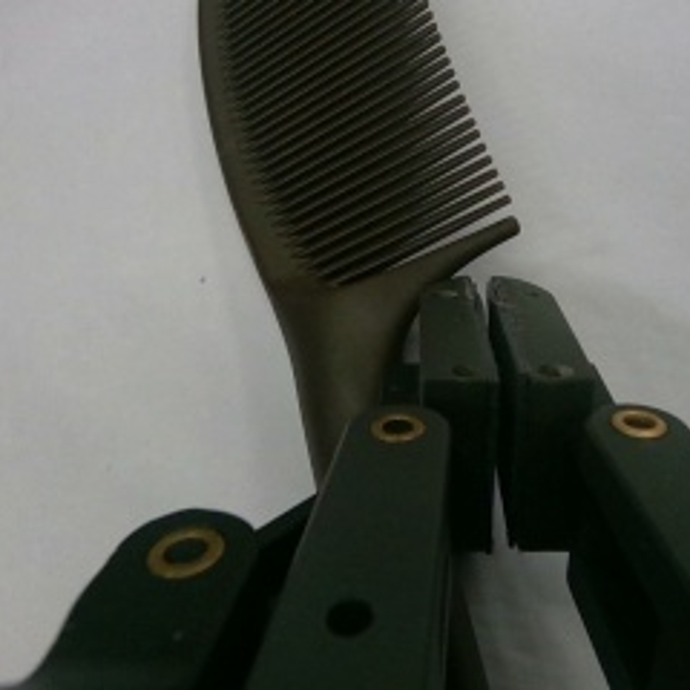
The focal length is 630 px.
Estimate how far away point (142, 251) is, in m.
0.13
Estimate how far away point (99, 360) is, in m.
0.12
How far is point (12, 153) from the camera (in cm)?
14.2
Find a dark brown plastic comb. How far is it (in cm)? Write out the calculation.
Position in the image: (366, 191)
Opposite edges: (248, 244), (493, 169)
Apparent size = √((493 - 248)² + (244 - 169)²) = 256 px
Real size ≈ 4.5 cm
Distance from the camera = focal length × real size / apparent size = 630 × 4.5 / 256 = 11.1 cm
